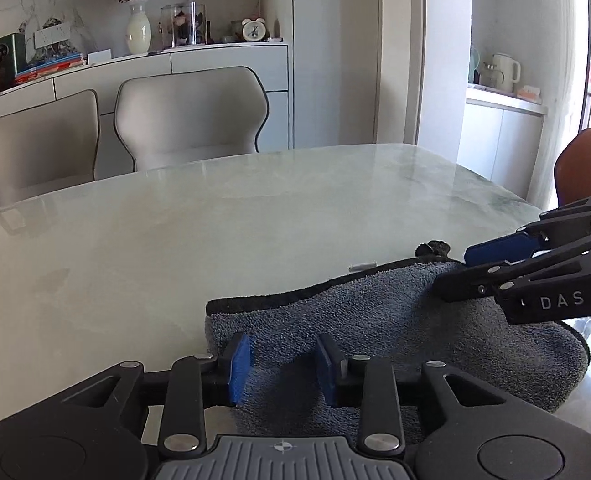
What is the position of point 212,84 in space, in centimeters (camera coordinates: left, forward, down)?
(24.4, 93.5, -47.5)

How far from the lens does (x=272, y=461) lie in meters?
0.052

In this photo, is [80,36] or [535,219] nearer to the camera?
[535,219]

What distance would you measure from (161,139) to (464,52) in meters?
1.146

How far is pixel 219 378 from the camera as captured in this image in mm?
94

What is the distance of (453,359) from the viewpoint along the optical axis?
0.508ft

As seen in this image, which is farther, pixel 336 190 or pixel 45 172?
pixel 45 172

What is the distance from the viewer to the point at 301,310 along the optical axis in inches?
7.00

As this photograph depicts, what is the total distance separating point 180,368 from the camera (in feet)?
0.300

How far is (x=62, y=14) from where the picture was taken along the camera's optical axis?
37.16 inches

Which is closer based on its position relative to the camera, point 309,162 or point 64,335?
point 64,335

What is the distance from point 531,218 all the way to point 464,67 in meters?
1.065

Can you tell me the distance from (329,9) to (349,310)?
1280 millimetres

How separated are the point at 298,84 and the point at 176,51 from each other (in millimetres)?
461

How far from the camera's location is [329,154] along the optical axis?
1.644 feet

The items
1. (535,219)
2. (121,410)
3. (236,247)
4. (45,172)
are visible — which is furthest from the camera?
(45,172)

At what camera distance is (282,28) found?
1.111m

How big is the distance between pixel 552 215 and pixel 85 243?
0.382 meters

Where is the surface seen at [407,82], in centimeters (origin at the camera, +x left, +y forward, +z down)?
(-41.9, 112.7, -59.0)

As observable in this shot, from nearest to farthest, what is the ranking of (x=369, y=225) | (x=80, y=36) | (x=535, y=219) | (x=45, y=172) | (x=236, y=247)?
(x=236, y=247) → (x=369, y=225) → (x=535, y=219) → (x=45, y=172) → (x=80, y=36)

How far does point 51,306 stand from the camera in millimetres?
202

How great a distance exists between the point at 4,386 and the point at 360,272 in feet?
0.780

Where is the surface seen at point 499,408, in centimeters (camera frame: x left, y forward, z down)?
(-4.8, 6.1, 3.8)
